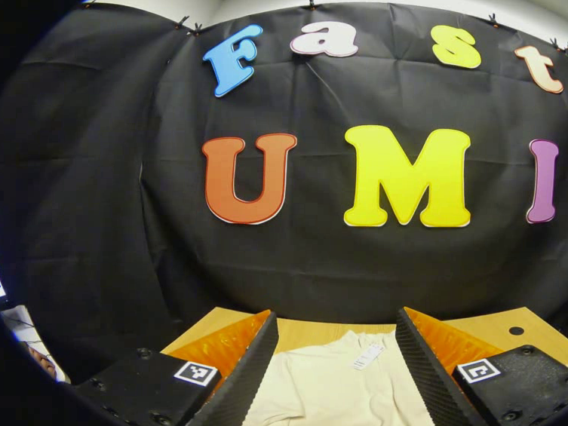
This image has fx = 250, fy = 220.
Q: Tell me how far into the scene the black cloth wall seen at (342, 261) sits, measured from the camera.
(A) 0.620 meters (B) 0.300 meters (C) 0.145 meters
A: (A) 0.620 meters
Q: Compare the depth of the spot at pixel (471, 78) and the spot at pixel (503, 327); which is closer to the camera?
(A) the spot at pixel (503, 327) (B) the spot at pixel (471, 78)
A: (A) the spot at pixel (503, 327)
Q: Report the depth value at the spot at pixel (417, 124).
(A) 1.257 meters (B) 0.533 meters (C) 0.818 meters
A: (B) 0.533 meters
